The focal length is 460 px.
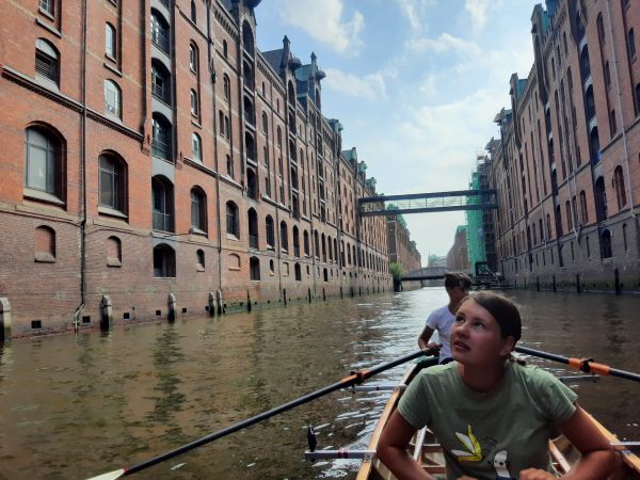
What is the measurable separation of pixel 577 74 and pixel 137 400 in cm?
3195

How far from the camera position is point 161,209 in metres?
22.5

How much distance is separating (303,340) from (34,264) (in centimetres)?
903

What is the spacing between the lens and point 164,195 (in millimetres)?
22812

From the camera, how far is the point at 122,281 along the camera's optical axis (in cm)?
1802

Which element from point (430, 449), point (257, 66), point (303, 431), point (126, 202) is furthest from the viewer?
point (257, 66)

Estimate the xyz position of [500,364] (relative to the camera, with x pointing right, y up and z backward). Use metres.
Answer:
(0.82, -0.56, -2.08)

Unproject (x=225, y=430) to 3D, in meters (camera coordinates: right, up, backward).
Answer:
(-0.73, -1.47, -3.55)

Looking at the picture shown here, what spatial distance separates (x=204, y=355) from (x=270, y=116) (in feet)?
99.0

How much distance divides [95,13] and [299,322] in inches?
578

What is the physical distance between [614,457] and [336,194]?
5573 cm

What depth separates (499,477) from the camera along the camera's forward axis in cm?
202

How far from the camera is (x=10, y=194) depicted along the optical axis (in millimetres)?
13828

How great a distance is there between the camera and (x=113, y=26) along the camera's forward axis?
19703 millimetres

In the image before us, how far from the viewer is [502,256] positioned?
218ft

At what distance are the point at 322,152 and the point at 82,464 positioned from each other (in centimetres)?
4976

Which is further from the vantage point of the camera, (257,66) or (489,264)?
(489,264)

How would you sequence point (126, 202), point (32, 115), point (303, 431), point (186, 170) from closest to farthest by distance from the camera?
point (303, 431), point (32, 115), point (126, 202), point (186, 170)

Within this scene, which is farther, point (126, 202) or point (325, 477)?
point (126, 202)

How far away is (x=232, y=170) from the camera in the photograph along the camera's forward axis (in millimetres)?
29719

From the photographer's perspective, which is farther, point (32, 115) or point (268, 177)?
point (268, 177)

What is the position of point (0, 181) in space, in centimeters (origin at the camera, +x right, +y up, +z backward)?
(-943, 172, -1359)

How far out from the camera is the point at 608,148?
2495cm
